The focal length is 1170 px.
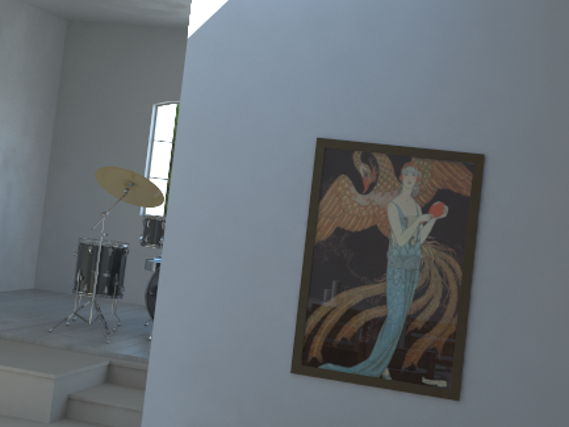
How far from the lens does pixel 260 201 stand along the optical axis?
5280 mm

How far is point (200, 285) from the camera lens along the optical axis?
5.35 m

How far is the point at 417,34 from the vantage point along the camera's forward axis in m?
5.12

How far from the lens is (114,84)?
12.4 meters

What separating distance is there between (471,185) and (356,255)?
58 centimetres

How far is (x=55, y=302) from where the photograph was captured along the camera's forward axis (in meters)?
11.5

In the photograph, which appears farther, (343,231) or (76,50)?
(76,50)

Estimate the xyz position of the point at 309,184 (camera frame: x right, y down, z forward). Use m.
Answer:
(0.11, -0.13, 5.23)

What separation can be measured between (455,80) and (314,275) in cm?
105

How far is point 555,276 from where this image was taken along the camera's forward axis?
4966 mm

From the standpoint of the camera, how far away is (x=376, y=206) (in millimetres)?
5148

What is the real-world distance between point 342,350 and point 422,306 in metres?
0.40

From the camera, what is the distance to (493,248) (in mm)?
5026

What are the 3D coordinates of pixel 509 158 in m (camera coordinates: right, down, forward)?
(0.95, -0.24, 5.01)

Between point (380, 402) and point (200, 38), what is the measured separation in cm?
182

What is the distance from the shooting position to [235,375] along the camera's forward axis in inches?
209

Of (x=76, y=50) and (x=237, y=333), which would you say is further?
(x=76, y=50)

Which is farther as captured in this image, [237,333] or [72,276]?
[72,276]

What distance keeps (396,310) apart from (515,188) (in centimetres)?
73

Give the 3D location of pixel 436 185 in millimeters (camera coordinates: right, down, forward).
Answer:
(656, -122, 5085)

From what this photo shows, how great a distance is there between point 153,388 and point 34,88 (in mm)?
7212
